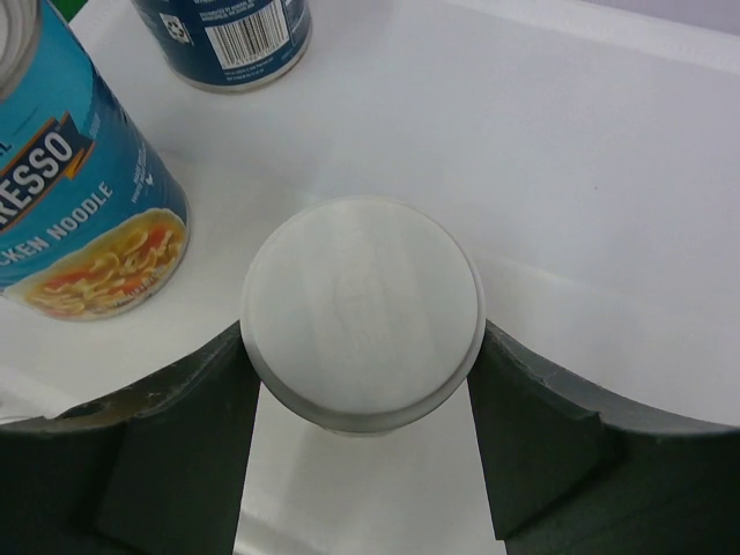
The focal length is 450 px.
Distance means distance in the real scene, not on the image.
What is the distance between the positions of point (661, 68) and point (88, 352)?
304 millimetres

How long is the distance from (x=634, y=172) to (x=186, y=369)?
0.21 metres

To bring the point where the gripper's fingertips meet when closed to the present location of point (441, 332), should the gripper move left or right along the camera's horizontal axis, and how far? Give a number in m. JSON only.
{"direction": "right", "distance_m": 0.020}

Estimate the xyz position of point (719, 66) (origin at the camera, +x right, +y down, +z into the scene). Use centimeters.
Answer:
(17.6, -10.7, 22.5)

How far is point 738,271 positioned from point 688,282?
2.1 centimetres

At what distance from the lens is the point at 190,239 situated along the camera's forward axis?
0.21m

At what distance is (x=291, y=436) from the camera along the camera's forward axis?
175 millimetres

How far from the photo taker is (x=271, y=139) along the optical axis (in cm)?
22.9

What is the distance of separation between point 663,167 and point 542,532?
7.50 inches

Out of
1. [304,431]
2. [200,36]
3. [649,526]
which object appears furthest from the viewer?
[200,36]

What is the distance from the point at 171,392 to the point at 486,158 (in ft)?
0.59

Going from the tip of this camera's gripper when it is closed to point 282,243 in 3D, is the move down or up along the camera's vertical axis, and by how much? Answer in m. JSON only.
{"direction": "up", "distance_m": 0.026}

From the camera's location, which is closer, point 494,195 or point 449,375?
point 449,375

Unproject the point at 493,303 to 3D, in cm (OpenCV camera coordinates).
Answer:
(5.2, 1.0, 19.1)

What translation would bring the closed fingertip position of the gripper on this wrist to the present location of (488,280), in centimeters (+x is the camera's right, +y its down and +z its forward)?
(5.3, -1.6, 4.5)

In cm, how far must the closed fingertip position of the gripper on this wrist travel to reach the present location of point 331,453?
5.6

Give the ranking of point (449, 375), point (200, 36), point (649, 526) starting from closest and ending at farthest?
point (649, 526) < point (449, 375) < point (200, 36)

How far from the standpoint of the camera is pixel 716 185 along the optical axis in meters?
0.20

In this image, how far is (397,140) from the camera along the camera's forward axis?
0.22m

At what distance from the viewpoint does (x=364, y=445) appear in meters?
0.17

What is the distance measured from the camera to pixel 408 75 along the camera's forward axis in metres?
0.24

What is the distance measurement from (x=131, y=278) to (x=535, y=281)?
16.8 centimetres

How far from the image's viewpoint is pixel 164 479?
0.07 metres

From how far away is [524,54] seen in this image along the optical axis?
236 millimetres

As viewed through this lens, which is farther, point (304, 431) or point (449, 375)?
point (304, 431)

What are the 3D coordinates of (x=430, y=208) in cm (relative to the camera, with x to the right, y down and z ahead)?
(2.8, -3.2, 20.9)

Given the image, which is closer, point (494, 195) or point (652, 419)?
point (652, 419)
